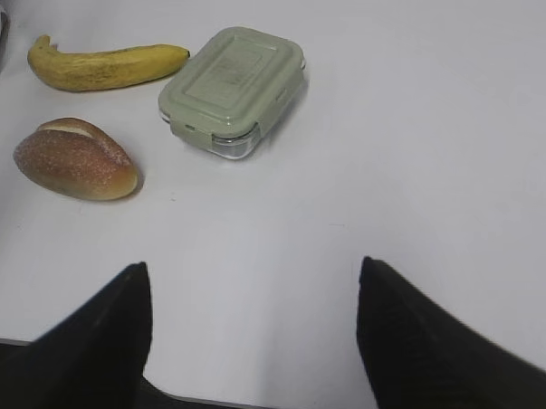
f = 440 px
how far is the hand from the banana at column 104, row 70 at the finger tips 42.2 cm.
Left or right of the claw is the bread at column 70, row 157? Left.
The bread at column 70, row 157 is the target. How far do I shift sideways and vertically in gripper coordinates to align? 14.7 cm left, 4.7 cm down.
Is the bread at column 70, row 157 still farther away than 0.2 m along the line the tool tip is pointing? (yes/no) Yes.
